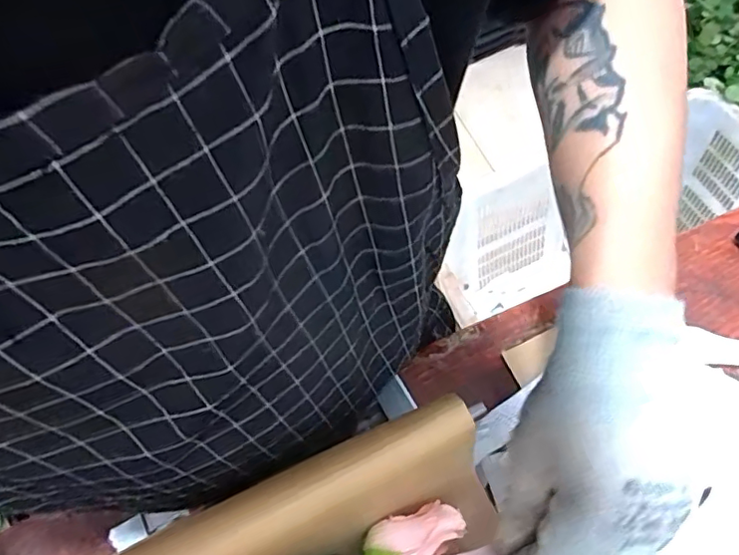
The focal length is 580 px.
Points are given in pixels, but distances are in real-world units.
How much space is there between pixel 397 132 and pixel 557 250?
4.018 feet

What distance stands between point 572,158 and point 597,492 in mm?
154

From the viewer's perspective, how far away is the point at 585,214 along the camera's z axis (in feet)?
0.831

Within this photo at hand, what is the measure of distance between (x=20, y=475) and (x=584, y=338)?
218 millimetres

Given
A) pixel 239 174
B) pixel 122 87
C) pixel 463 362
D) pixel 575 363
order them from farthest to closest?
1. pixel 463 362
2. pixel 575 363
3. pixel 239 174
4. pixel 122 87

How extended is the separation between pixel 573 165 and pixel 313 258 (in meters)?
0.136

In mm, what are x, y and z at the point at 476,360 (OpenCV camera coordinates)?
(86, 66, 445)

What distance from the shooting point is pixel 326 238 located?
0.702 feet

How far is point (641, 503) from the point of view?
0.203 meters

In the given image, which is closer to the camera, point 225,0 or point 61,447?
point 225,0

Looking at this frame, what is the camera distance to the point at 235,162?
0.538 feet

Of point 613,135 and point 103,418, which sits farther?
point 613,135

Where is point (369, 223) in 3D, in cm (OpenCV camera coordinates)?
(0.2, -2.0, 22.8)

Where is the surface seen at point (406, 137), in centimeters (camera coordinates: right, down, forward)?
(1.4, -4.5, 19.5)

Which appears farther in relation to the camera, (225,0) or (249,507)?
(249,507)

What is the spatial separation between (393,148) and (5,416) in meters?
0.146

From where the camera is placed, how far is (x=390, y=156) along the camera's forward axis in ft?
0.653

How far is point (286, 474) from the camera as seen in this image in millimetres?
245

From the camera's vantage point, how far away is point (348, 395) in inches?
11.60

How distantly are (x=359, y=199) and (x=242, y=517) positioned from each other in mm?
137

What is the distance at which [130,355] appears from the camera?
0.629 ft

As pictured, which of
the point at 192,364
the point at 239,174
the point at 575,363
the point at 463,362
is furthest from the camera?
the point at 463,362

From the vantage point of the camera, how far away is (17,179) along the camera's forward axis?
13.9 centimetres
